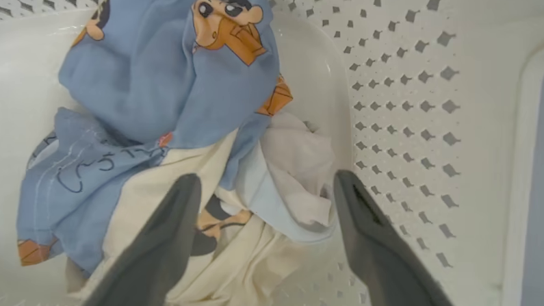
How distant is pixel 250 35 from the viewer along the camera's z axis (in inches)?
5.58

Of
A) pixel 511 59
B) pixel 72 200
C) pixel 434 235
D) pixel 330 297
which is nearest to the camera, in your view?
pixel 511 59

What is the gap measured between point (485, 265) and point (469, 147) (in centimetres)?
3.7

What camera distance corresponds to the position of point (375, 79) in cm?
14.8

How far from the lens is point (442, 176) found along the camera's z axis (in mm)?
120

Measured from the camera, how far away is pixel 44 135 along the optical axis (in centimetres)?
19.8

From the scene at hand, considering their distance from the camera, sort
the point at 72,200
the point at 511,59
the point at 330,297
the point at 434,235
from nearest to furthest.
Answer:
1. the point at 511,59
2. the point at 434,235
3. the point at 72,200
4. the point at 330,297

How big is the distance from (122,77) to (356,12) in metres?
0.108

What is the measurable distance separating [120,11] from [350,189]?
0.135 meters

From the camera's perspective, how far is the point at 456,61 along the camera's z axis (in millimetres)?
103

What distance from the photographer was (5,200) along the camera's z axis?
0.657ft

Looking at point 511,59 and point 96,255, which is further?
point 96,255

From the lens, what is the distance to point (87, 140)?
0.153m

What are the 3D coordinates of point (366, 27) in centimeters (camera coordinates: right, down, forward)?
(4.0, -5.3, 13.7)

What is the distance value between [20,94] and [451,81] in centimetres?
22.3

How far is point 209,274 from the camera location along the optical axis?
155 millimetres

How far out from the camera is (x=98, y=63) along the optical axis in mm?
158

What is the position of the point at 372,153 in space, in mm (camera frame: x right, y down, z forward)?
(49, 0, 162)

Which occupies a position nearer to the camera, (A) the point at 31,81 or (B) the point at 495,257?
(B) the point at 495,257

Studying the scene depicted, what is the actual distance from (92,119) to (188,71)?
2.30 inches

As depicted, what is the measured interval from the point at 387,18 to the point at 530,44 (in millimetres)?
54

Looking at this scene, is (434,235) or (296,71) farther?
(296,71)

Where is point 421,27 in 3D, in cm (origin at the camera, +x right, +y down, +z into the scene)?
(5.1, -4.3, 11.1)
